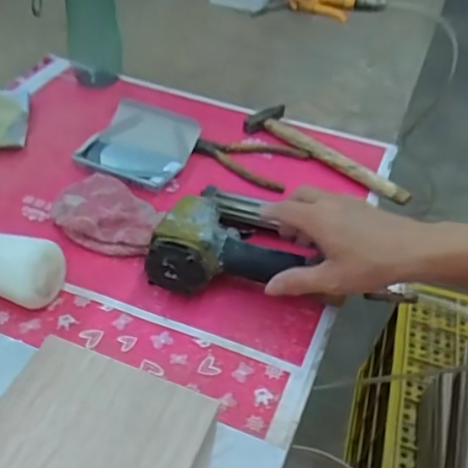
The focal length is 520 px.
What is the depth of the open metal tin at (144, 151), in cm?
66.9
